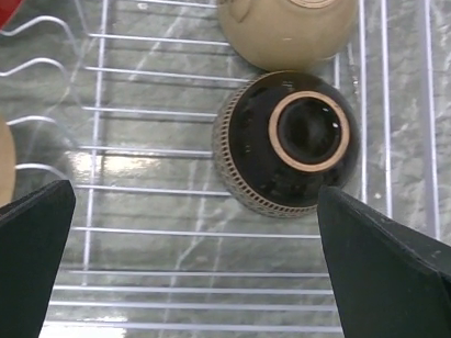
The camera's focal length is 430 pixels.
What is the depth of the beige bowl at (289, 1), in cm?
31.6
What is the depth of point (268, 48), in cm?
31.6
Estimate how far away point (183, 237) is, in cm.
34.2
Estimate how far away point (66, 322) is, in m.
0.32
